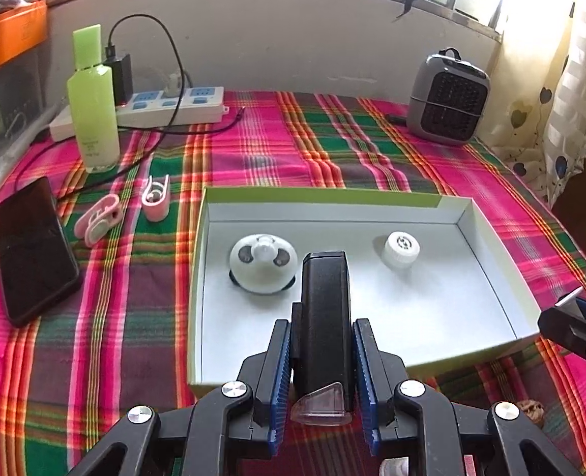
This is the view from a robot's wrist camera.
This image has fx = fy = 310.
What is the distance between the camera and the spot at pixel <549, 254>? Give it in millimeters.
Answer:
280 millimeters
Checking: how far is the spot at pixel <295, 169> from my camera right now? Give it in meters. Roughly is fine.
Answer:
0.31 meters
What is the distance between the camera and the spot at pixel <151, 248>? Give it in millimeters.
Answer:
224 millimeters
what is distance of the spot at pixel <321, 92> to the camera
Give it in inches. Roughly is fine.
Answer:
23 inches
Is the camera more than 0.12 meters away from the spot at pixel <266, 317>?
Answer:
yes
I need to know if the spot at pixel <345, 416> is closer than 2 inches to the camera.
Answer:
no
